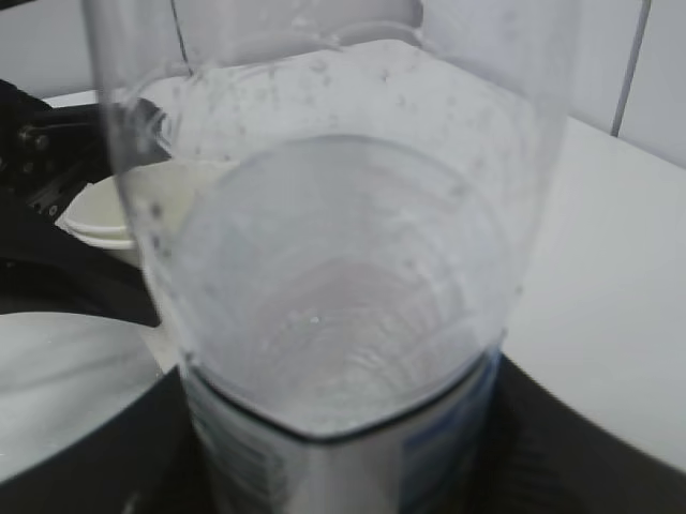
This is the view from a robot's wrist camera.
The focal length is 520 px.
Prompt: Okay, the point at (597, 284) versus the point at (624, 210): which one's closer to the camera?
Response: point at (597, 284)

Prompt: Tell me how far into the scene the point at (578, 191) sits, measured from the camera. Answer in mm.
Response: 394

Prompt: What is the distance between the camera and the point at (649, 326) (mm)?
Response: 276

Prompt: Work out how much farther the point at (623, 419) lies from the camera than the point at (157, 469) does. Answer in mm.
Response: 165

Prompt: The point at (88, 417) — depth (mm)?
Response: 249

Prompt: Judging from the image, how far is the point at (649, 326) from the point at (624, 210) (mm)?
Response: 118

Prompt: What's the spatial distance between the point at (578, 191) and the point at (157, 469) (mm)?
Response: 388

